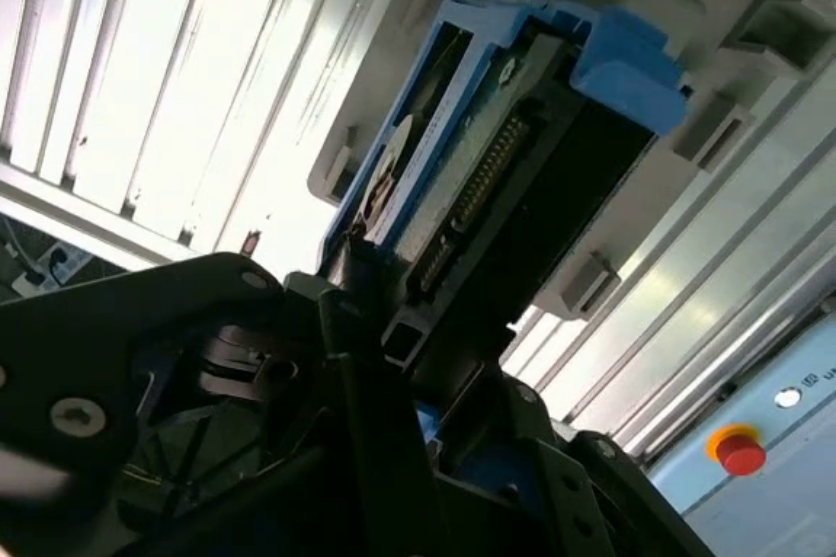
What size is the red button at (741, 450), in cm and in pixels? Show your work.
Actual size ≈ 2.8 cm
Endpoints: (741, 435), (741, 474)
Size in pixels = 474 - 435 = 39 px
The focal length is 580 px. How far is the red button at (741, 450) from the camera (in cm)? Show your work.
Depth = focal length × actual size / size in pixels = 580 × 2.8 / 39 = 41.6 cm
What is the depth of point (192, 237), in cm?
38.8
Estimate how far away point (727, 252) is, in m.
0.382
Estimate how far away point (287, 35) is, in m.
0.322
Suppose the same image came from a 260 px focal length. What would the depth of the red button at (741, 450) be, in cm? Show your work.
Depth = focal length × actual size / size in pixels = 260 × 2.8 / 39 = 18.7 cm
